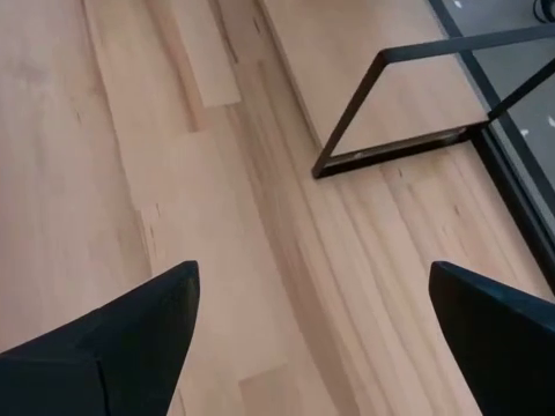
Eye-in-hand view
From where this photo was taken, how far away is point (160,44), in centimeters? Approximately 42.5 centimeters.
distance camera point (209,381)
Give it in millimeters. 316 millimeters, roughly.
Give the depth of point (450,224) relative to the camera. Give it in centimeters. Approximately 40.5 centimeters.
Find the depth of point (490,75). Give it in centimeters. It's about 172.4 centimeters away.
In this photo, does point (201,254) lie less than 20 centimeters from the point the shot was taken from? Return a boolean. False
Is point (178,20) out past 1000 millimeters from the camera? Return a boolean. False
